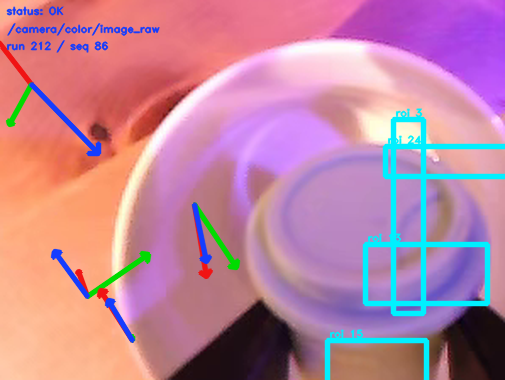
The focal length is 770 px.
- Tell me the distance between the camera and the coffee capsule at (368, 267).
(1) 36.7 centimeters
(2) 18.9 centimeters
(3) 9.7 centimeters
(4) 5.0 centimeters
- (3)
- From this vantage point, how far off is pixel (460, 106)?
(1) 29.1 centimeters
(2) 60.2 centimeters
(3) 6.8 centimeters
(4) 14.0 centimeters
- (4)
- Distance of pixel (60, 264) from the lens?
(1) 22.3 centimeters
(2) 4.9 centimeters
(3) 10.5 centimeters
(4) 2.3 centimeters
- (1)
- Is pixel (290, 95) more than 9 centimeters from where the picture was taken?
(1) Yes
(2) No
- (1)
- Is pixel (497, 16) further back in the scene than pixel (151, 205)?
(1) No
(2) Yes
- (2)
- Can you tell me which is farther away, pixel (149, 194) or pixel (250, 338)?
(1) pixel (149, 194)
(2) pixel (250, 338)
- (1)
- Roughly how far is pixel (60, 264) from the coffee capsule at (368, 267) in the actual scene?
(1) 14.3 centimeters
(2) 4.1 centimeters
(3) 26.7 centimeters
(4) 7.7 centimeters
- (1)
